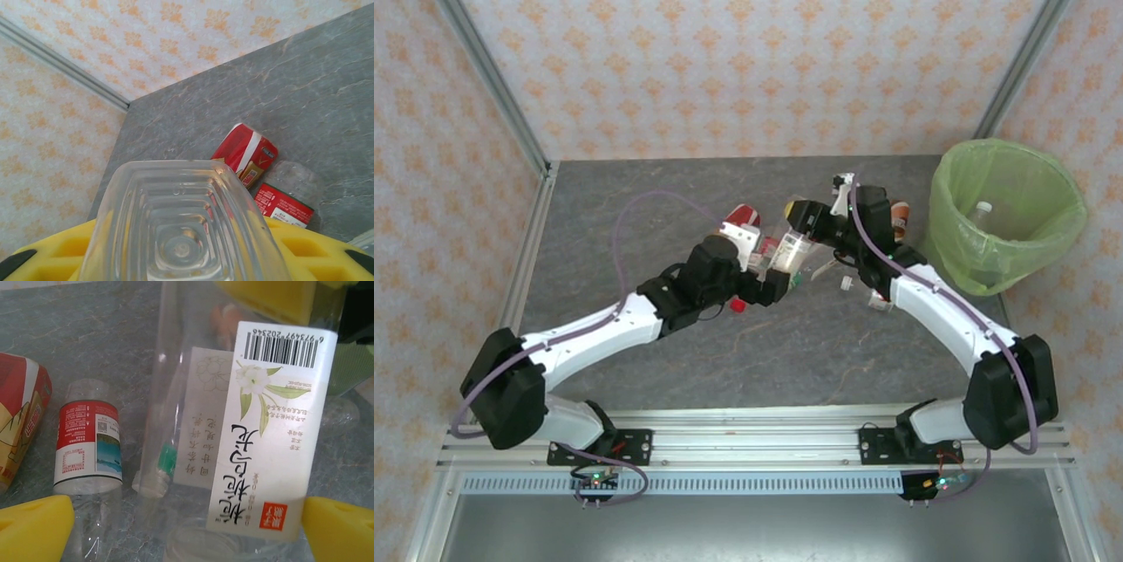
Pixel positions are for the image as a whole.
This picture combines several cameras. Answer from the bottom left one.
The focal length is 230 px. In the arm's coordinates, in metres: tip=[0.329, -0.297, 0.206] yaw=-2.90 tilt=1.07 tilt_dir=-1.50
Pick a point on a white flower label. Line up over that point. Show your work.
White flower label: at (274, 428)
Going straight down, the gripper lands at: (138, 550)
Gap right in the image ≈ 0.025 m
Gap up in the image ≈ 0.022 m
Image right, in the arm's axes = (cos(yaw), sin(yaw)) = (cos(-2.90), sin(-2.90)) = (-0.971, -0.239)
Image up, in the arm's axes = (-sin(yaw), cos(yaw)) = (0.239, -0.971)
Move = gap right × image right + gap up × image up = 0.025 × (-0.971, -0.239) + 0.022 × (0.239, -0.971) = (-0.019, -0.027) m
Target = tip + move = (0.329, -0.297) + (-0.019, -0.027) = (0.310, -0.324) m
Length of the move = √((-0.019)² + (-0.027)²) = 0.033 m
Lined up to begin with (within 0.02 m)? 0.033 ≥ 0.02, so no
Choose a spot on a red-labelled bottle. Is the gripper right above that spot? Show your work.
Red-labelled bottle: at (87, 450)
Going straight down, the gripper lands at: (138, 550)
Gap right in the image ≈ -0.066 m
Gap up in the image ≈ 0.080 m
Image right, in the arm's axes = (cos(yaw), sin(yaw)) = (cos(-2.90), sin(-2.90)) = (-0.971, -0.239)
Image up, in the arm's axes = (-sin(yaw), cos(yaw)) = (0.239, -0.971)
Move = gap right × image right + gap up × image up = -0.066 × (-0.971, -0.239) + 0.080 × (0.239, -0.971) = (0.083, -0.062) m
Target = tip + move = (0.329, -0.297) + (0.083, -0.062) = (0.412, -0.359) m
Length of the move = √(0.083² + (-0.062)²) = 0.104 m
Lined up (within 0.02 m)? 0.104 ≥ 0.02, so no
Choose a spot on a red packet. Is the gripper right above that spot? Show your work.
Red packet: at (18, 421)
Going straight down, the gripper lands at: (138, 550)
Gap right in the image ≈ -0.139 m
Gap up in the image ≈ 0.107 m
Image right, in the arm's axes = (cos(yaw), sin(yaw)) = (cos(-2.90), sin(-2.90)) = (-0.971, -0.239)
Image up, in the arm's axes = (-sin(yaw), cos(yaw)) = (0.239, -0.971)
Move = gap right × image right + gap up × image up = -0.139 × (-0.971, -0.239) + 0.107 × (0.239, -0.971) = (0.161, -0.071) m
Target = tip + move = (0.329, -0.297) + (0.161, -0.071) = (0.490, -0.368) m
Length of the move = √(0.161² + (-0.071)²) = 0.176 m
Lined up (within 0.02 m)? 0.176 ≥ 0.02, so no
